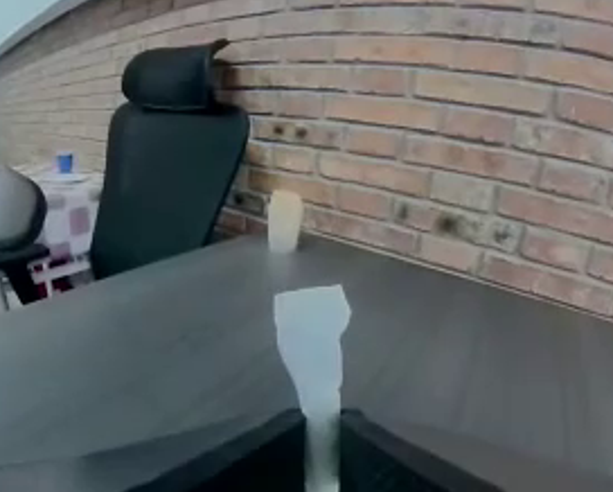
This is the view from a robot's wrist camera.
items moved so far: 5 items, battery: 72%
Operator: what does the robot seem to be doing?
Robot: it seems to be holding a pale, flat-ended item over the grey surface.
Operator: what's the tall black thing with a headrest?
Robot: an office chair
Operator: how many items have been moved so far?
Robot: 5 items
Operator: the depth at the spot at pixel (x=165, y=172)? Answer in a sentence.
Robot: Its depth is about 0.716 metres.
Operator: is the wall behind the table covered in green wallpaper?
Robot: no, it's bare brick
